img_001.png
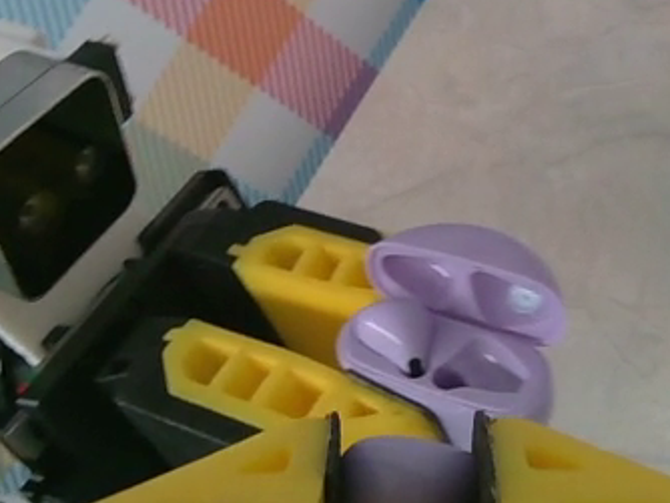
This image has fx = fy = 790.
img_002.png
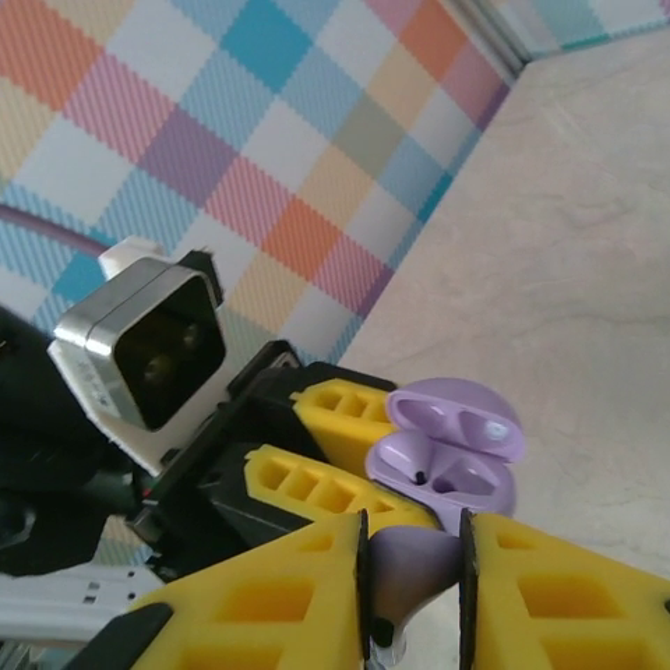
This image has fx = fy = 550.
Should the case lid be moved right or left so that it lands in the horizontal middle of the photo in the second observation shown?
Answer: left
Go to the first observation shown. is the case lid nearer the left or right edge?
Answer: right
